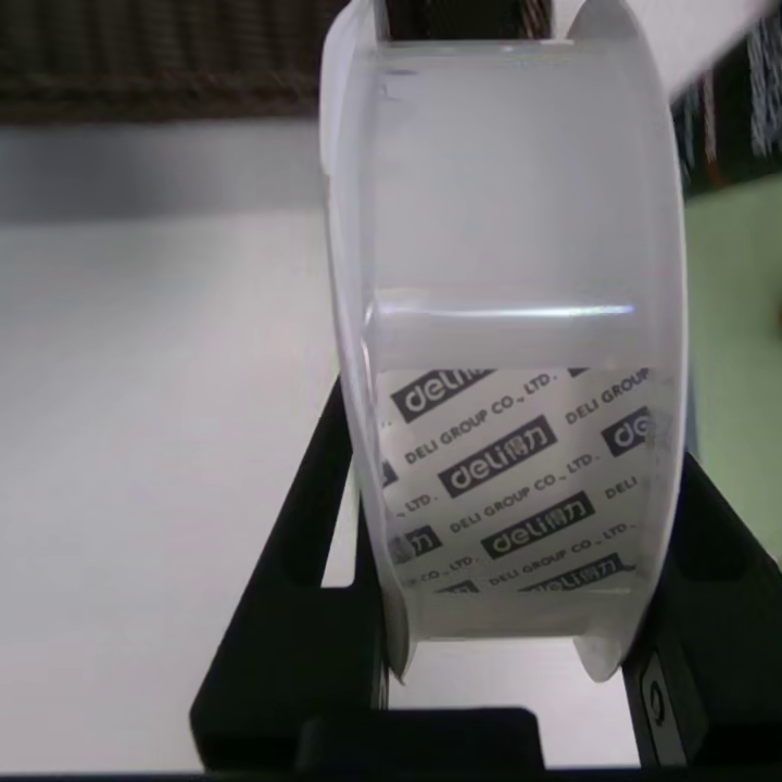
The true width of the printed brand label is 31 millimeters.
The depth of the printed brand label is 80 millimeters.
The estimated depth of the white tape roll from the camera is 77 millimeters.
